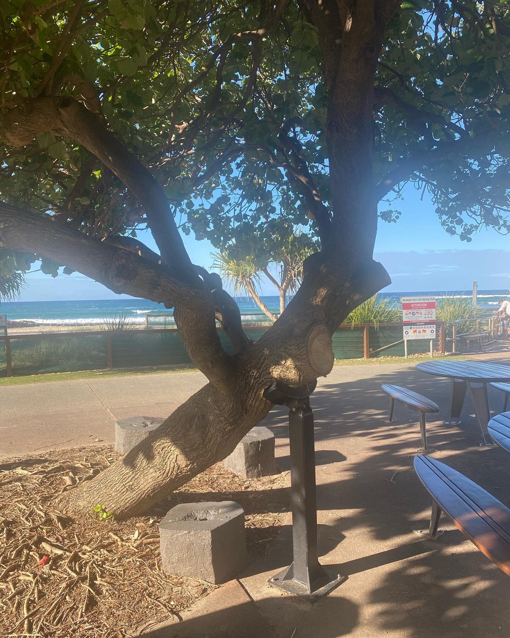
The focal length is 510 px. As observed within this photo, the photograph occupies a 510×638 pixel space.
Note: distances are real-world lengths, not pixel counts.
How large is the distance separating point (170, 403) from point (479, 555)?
18.8 feet

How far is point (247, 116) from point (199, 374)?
23.6 ft

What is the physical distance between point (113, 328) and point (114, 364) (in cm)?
319

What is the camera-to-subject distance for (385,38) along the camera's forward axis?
208 inches

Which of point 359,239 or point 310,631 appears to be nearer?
point 310,631

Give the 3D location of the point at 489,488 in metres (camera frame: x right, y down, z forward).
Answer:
(2.07, 1.49, 4.48)

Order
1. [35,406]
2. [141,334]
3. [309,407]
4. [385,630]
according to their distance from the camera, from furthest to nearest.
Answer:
[141,334]
[35,406]
[309,407]
[385,630]

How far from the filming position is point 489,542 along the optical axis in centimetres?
231

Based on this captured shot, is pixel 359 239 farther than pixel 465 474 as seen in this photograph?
No

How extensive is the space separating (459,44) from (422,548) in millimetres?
4708

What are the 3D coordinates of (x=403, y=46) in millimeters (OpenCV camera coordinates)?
(1516, -2774, 5176)

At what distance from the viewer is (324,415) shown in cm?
755

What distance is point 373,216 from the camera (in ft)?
11.6

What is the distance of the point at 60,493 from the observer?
173 inches

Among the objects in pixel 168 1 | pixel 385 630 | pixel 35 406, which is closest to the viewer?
pixel 385 630

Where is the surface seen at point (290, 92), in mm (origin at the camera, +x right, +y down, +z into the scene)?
(417, -2681, 6020)

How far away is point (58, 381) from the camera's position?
1090 cm

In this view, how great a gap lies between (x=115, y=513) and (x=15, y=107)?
9.57 feet

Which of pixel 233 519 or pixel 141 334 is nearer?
pixel 233 519

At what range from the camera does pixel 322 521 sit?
13.1 ft

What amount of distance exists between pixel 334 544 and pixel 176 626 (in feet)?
4.43

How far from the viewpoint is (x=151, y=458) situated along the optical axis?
379 cm

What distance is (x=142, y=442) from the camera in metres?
3.97
